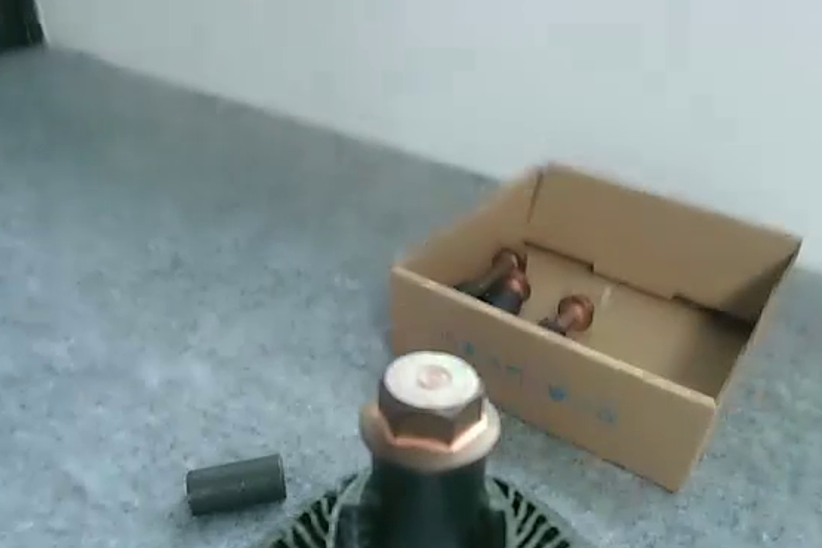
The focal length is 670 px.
the cardboard box est. width: 0.16 metres
